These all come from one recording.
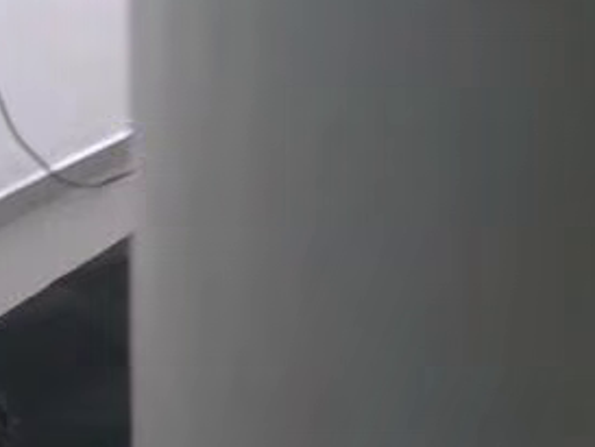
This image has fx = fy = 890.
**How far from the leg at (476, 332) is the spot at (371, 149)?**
1.0 cm

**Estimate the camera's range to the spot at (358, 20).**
4.3 cm

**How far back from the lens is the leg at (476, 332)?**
4.4 cm

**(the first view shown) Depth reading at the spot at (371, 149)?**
4.3 cm

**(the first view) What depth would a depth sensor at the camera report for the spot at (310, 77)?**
4.3 cm

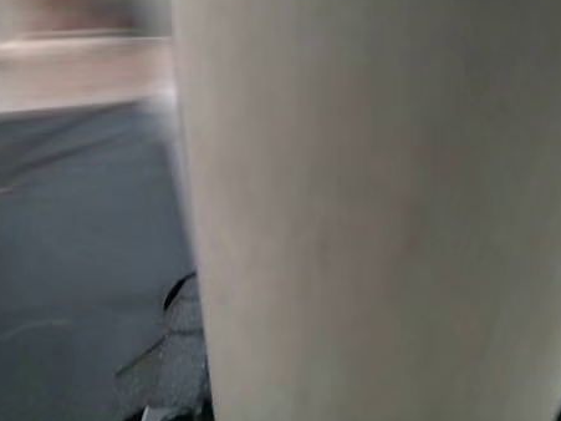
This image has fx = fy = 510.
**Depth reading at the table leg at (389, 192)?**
4.4 cm

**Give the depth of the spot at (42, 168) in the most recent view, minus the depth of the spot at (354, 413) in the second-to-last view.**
39.1 cm

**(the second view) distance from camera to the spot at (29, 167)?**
43.8 cm

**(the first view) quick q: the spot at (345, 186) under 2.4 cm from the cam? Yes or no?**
no

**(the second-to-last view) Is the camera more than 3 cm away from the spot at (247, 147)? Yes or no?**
yes

